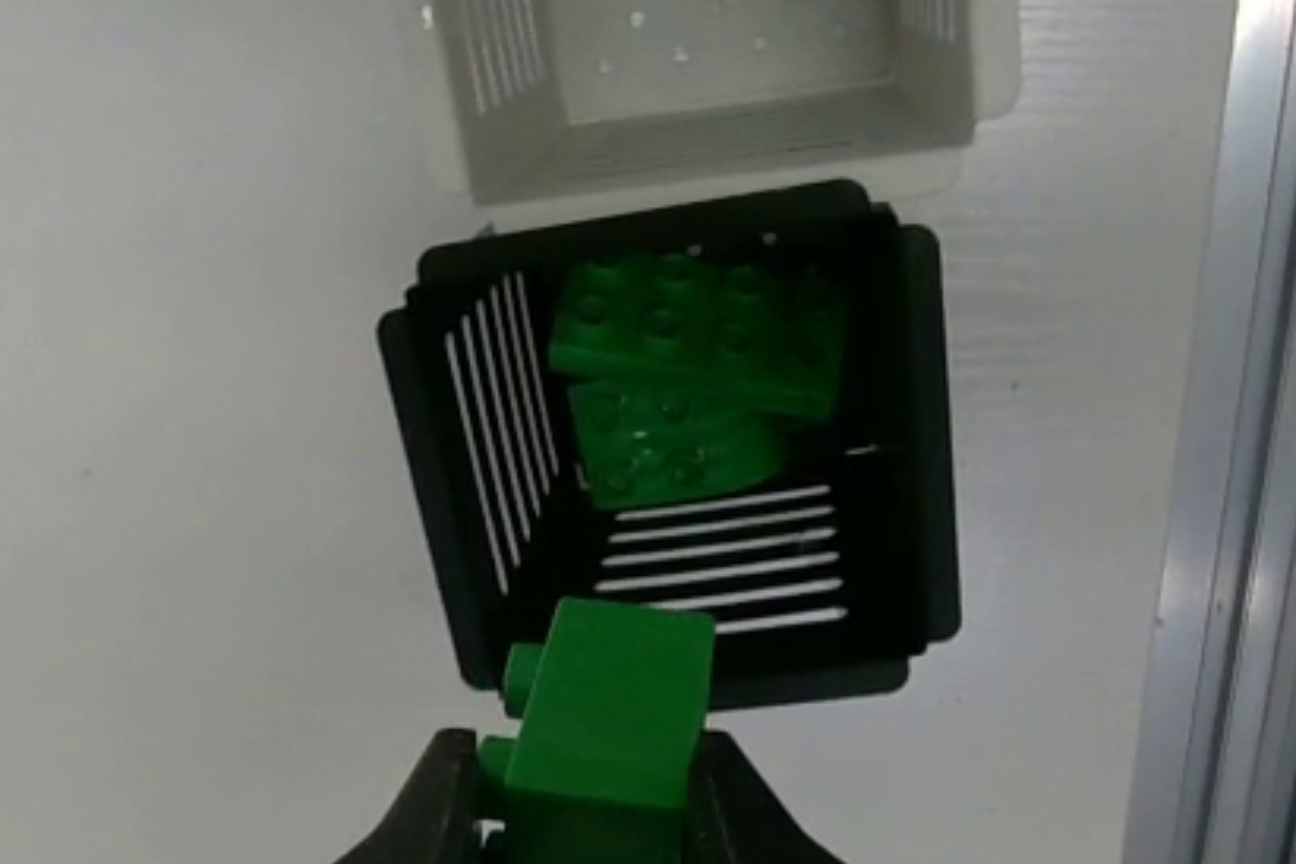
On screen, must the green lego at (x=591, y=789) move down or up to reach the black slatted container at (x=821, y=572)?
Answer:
up
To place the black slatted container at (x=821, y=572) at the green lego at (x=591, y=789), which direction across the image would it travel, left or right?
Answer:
left
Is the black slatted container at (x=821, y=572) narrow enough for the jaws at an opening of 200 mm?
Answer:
yes
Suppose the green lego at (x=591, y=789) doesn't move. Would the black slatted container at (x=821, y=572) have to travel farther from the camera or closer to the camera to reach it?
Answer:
closer
